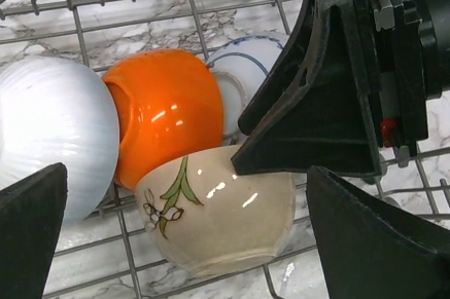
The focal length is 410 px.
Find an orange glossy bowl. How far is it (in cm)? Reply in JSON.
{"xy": [165, 90], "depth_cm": 26.9}
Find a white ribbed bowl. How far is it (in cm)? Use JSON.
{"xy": [43, 111], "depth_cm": 23.5}
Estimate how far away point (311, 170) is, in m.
0.144
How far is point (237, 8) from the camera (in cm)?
44.1
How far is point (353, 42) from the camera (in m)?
0.161
